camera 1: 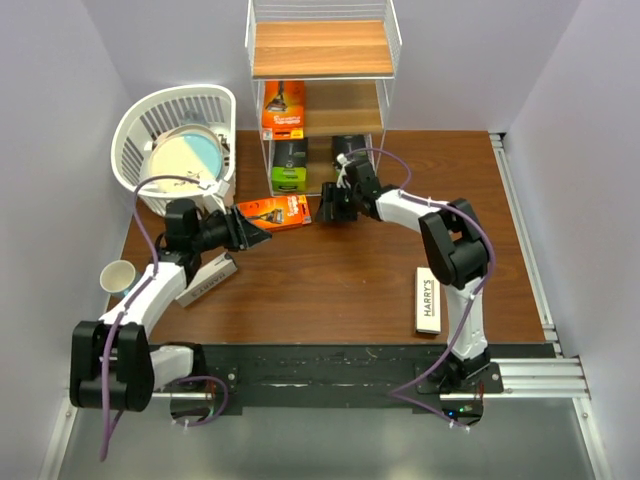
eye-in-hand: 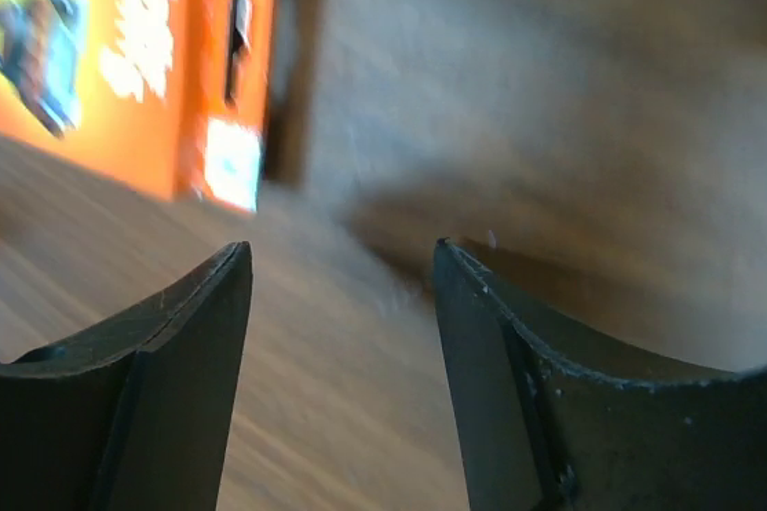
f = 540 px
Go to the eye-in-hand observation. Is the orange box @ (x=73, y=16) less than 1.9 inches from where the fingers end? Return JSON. {"value": false}
